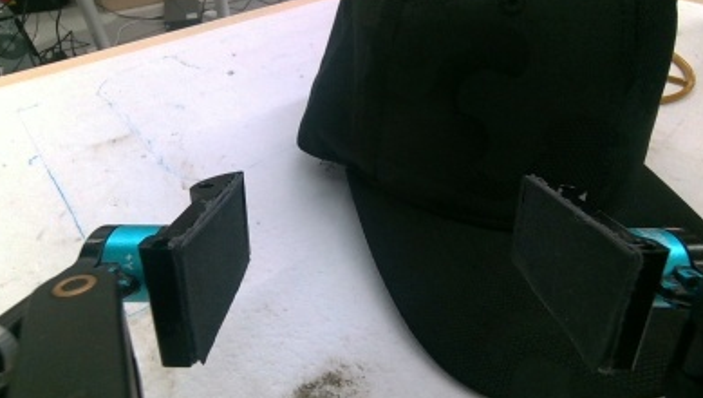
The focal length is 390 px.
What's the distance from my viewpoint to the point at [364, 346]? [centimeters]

Approximately 15.9 centimeters

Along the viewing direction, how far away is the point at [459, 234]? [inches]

Approximately 7.8 inches

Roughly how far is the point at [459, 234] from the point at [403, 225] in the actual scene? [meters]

Approximately 0.028 meters

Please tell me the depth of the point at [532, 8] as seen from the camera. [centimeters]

Approximately 15.5 centimeters

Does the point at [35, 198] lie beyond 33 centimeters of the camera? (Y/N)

N

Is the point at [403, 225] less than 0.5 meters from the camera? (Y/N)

Y

